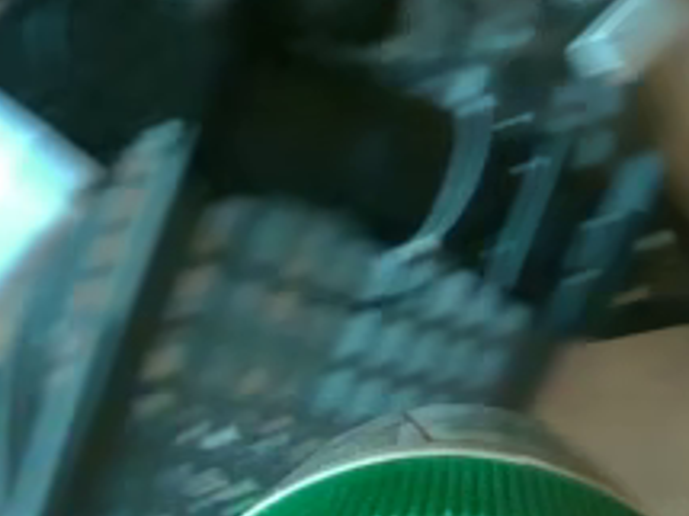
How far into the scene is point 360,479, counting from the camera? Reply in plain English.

From where the picture was taken, point 360,479 is about 8.8 cm away.

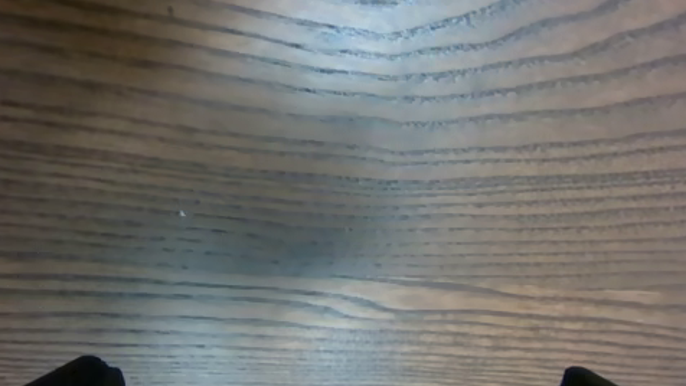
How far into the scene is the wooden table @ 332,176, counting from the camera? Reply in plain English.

From where the picture was taken, the wooden table @ 332,176 is about 16.3 cm away.

